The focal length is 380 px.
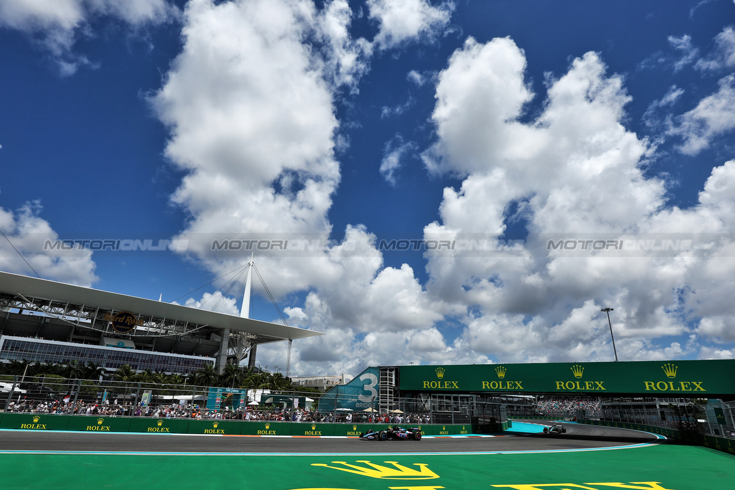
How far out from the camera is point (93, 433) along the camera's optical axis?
19.4 metres

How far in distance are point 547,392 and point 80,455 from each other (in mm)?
31693

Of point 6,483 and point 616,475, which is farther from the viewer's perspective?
point 616,475

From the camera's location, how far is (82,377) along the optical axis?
2643 inches

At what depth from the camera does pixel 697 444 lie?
26875 mm

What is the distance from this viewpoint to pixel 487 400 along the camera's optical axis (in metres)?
57.0

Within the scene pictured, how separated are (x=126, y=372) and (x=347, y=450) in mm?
72358

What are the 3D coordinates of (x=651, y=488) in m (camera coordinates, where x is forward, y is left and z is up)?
(9.93, -7.50, -6.44)

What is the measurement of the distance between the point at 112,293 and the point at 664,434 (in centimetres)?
8534

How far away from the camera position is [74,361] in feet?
245

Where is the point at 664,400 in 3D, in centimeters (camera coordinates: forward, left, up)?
(7656, -6052, -3175)

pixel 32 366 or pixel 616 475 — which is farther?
pixel 32 366

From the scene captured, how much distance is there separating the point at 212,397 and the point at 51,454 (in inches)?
523

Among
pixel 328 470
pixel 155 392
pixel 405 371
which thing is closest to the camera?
pixel 328 470

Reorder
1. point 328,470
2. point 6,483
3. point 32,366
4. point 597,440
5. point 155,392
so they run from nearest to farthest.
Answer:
point 6,483 → point 328,470 → point 155,392 → point 597,440 → point 32,366

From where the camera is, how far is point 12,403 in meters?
20.2

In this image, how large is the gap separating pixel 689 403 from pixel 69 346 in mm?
118663

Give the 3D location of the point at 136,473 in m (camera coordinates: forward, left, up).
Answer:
(9.25, 5.69, -5.63)

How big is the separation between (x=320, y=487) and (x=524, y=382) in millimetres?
27586

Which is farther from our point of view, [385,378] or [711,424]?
[385,378]

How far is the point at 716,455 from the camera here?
19.4 meters

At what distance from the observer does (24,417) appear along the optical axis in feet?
65.4

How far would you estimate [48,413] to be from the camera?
67.8ft
